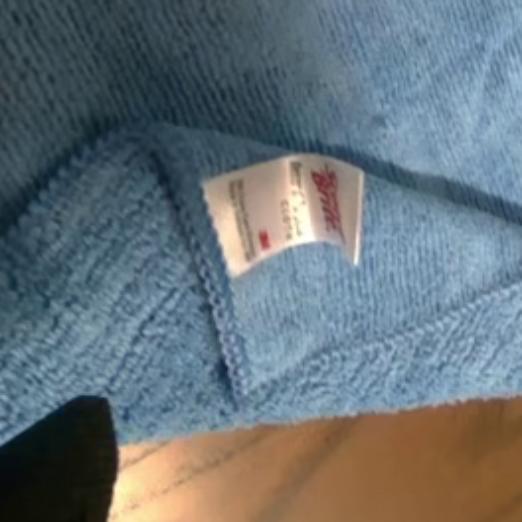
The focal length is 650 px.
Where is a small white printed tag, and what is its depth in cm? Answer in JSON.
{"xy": [285, 202], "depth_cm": 13.1}
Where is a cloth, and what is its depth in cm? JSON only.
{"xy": [78, 24], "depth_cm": 11.8}
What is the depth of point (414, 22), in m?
0.160
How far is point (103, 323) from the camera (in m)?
0.120
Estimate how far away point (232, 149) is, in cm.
12.8
